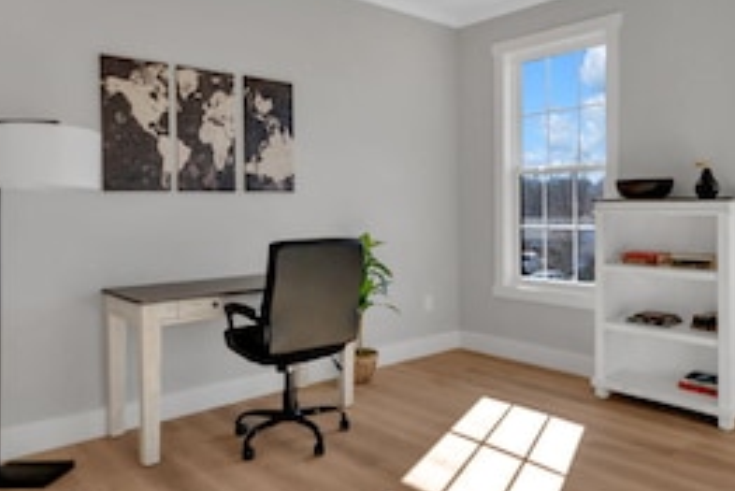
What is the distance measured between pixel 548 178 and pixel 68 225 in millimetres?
3040

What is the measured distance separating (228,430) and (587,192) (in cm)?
271

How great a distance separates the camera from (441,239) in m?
4.94

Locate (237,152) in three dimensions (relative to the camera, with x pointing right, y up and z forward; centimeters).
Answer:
(-71, 56, 382)

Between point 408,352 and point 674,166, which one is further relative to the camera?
point 408,352

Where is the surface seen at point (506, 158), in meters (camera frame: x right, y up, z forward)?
(1.11, 0.68, 4.68)

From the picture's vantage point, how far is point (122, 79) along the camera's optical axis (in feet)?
11.2

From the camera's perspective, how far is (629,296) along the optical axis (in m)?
3.79

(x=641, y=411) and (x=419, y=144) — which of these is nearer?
(x=641, y=411)

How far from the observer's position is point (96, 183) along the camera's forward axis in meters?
2.88

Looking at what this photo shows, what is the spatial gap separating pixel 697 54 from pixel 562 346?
2.11 metres

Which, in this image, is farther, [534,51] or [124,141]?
[534,51]

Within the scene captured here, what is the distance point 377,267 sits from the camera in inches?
167

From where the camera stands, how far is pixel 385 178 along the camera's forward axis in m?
4.56

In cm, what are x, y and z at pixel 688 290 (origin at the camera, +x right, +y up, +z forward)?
(199, -27, 363)

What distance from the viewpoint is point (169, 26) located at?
3546 mm

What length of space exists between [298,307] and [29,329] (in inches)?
49.5

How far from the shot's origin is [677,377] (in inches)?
143

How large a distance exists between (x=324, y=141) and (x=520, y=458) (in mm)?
2346

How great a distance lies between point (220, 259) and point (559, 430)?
6.96ft

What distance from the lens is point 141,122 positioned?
3484 millimetres
